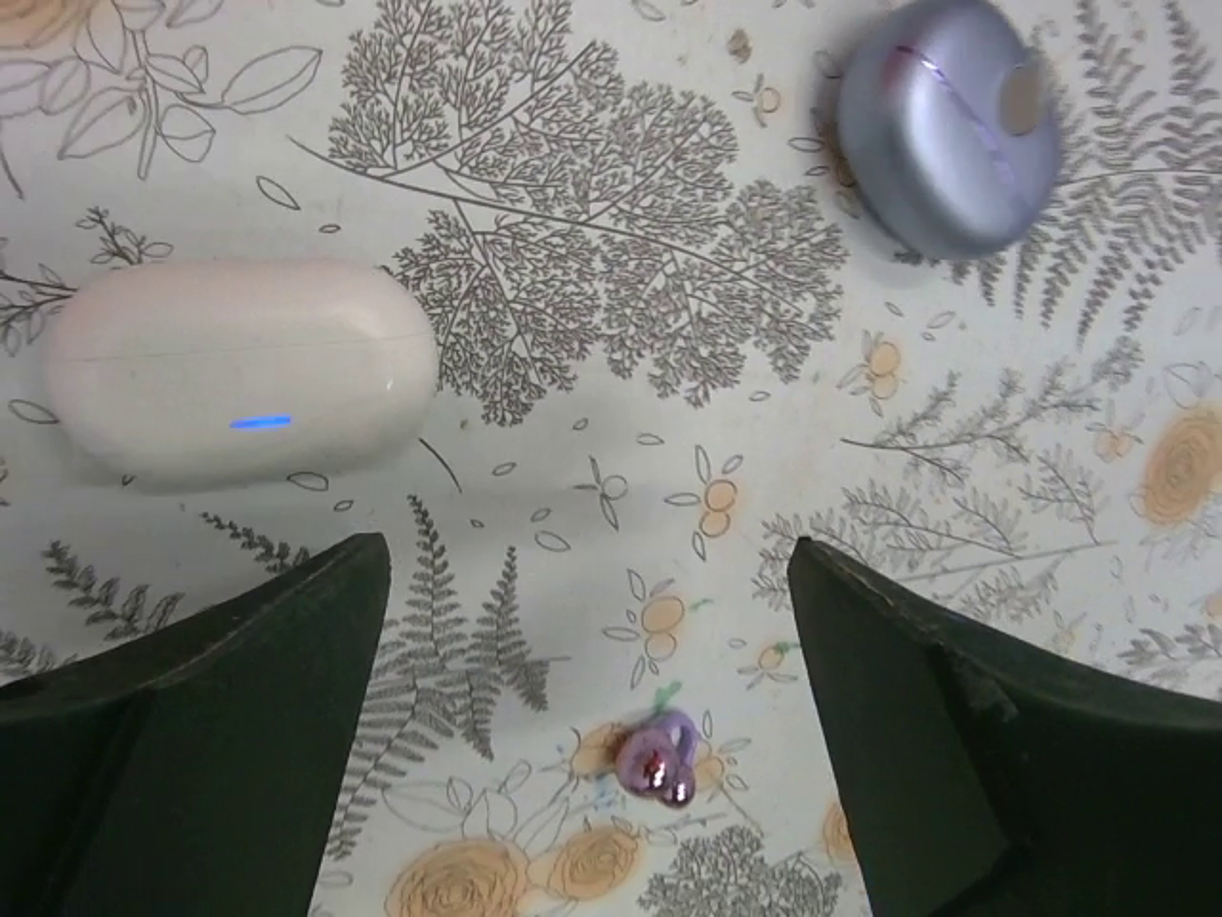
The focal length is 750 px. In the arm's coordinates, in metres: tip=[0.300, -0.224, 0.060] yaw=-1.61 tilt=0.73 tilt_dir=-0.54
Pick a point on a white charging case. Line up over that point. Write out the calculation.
White charging case: at (214, 371)
Spot straight below the gripper: (528, 503)
Offset right in the picture ≈ -0.064 m
Offset up in the picture ≈ 0.038 m
Picture right, in the arm's axes = (cos(yaw), sin(yaw)) = (cos(-1.61), sin(-1.61)) = (-0.039, -0.999)
Picture up, in the arm's axes = (-sin(yaw), cos(yaw)) = (0.999, -0.039)
Move = offset right × picture right + offset up × picture up = -0.064 × (-0.039, -0.999) + 0.038 × (0.999, -0.039) = (0.040, 0.062) m
Goal = tip + move = (0.300, -0.224) + (0.040, 0.062) = (0.340, -0.162) m
Distance to move = √(0.040² + 0.062²) = 0.074 m
Lined up already (within 0.02 m)? 0.074 ≥ 0.02, so no
